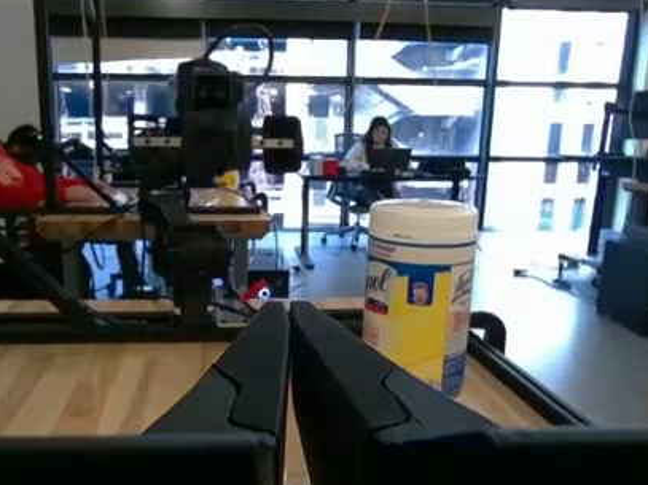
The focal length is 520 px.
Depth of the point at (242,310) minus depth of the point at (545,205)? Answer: -439 centimetres
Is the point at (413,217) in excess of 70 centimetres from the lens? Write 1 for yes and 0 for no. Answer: 0
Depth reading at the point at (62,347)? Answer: 63 centimetres
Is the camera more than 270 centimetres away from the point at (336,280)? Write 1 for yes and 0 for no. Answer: 1
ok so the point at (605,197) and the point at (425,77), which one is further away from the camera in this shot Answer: The point at (425,77)
